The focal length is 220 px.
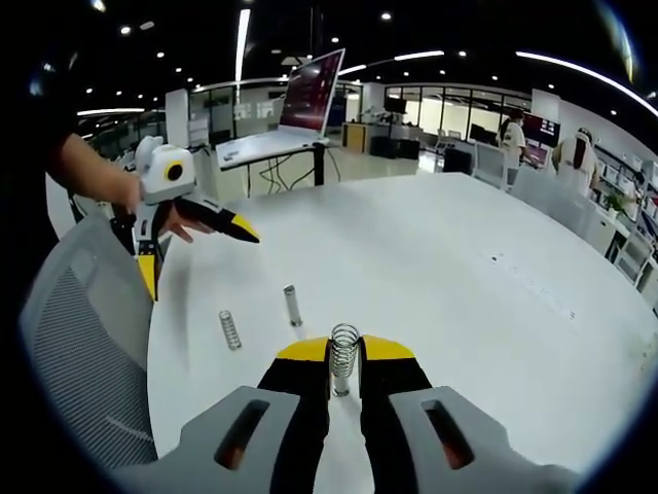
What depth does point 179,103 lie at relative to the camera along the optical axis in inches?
133.14

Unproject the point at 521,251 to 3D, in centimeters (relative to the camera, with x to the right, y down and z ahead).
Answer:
(42.3, 1.9, 37.2)

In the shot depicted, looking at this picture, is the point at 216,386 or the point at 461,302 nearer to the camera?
the point at 216,386

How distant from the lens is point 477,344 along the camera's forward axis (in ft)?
0.68

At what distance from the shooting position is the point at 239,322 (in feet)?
0.78

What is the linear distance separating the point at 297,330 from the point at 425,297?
0.569 feet

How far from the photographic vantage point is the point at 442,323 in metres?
0.24

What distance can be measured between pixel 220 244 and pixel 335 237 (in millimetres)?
222

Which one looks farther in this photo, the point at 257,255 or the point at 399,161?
the point at 399,161

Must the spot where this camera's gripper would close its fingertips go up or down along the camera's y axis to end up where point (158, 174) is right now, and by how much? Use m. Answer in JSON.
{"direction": "up", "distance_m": 0.137}

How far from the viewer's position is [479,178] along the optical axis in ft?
6.39

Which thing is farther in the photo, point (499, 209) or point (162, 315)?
point (499, 209)

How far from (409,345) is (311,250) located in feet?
0.73

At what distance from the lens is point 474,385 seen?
0.16 meters

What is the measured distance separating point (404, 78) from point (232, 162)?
21.065 feet

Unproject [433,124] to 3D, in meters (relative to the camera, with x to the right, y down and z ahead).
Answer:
(2.531, -3.166, 4.790)

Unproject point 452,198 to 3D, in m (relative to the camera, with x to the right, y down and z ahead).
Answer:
(0.362, -0.142, 0.612)

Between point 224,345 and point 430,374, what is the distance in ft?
0.75

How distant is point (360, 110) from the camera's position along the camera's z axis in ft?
17.10

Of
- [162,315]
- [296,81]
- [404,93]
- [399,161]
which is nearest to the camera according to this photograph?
[162,315]

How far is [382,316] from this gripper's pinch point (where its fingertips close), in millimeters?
141

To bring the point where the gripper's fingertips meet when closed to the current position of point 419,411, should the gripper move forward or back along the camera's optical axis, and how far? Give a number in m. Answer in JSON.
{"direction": "back", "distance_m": 0.080}

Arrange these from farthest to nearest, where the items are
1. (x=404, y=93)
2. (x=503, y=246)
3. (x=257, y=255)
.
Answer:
(x=404, y=93)
(x=503, y=246)
(x=257, y=255)

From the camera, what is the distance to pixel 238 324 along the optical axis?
0.766 feet

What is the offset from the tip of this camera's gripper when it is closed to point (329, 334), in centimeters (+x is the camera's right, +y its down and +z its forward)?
(-1.4, 4.2, 10.6)

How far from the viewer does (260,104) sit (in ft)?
14.31

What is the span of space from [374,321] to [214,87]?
241.51 inches
